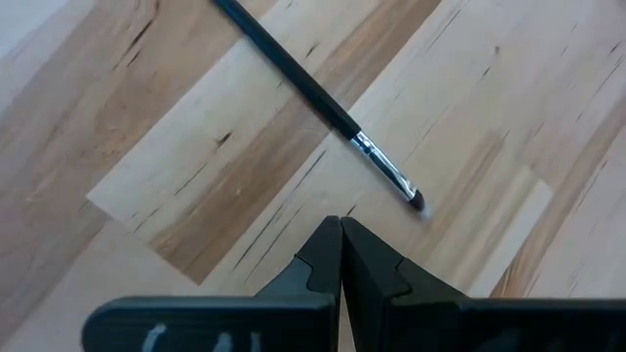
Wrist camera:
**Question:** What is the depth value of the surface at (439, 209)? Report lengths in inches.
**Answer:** Roughly 4.6 in.

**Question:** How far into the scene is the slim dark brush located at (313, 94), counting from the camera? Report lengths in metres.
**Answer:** Roughly 0.108 m.

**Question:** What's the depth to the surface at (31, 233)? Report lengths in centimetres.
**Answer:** The camera is 9.0 cm from the surface at (31, 233).

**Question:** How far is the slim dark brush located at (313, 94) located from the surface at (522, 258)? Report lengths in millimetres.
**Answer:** My estimate is 103 mm.

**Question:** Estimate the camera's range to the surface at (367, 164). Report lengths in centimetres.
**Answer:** It's 11.2 cm away.

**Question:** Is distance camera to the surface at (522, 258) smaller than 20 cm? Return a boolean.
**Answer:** true

